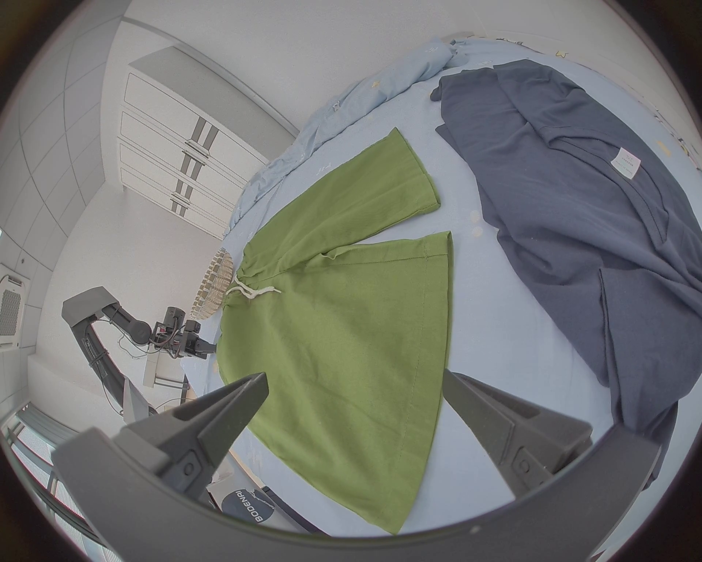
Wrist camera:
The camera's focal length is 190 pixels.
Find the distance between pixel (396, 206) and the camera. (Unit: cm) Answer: 21.5 cm
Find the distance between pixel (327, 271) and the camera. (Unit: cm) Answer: 25.6 cm
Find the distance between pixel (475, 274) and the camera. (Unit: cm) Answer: 14.0 cm
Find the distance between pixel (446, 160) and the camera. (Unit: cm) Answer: 20.8 cm
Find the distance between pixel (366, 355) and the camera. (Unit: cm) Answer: 16.6 cm
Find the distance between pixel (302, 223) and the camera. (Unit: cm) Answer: 34.7 cm
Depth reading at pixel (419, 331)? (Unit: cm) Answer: 14.8 cm
